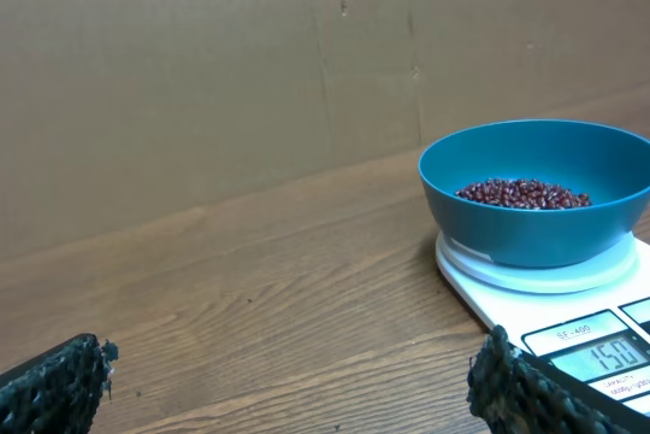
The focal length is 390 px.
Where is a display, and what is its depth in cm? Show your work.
Pixel: (609, 356)
Edge pixels: (594, 344), (603, 375)
Size in pixels = √((603 − 594)² + (375 − 344)²) = 32 px
Real size ≈ 1.9 cm
Depth = focal length × real size / size in pixels = 390 × 1.9 / 32 = 23.2 cm
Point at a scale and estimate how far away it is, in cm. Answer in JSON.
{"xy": [588, 314], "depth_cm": 26.6}
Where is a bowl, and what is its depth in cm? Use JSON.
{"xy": [590, 157], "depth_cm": 33.6}
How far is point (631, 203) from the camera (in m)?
0.242
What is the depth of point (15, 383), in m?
0.068
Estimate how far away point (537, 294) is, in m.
0.288
